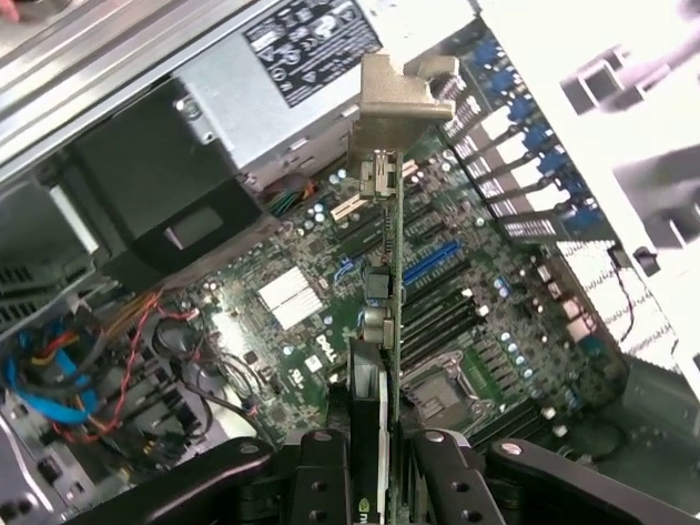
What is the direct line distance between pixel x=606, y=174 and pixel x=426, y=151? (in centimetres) About 17.3 cm, straight-line.
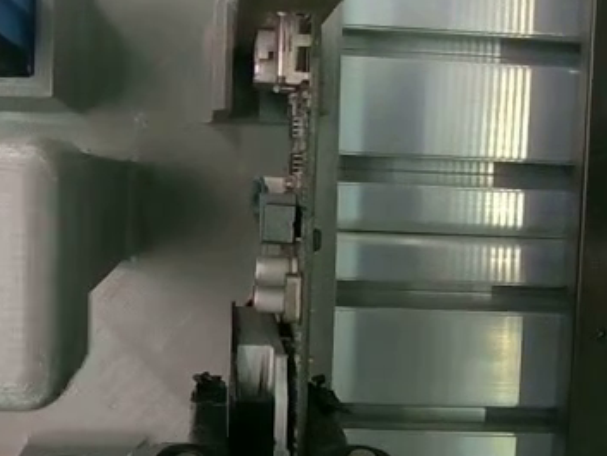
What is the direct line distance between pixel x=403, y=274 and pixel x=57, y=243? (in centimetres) About 16.6 cm, straight-line.
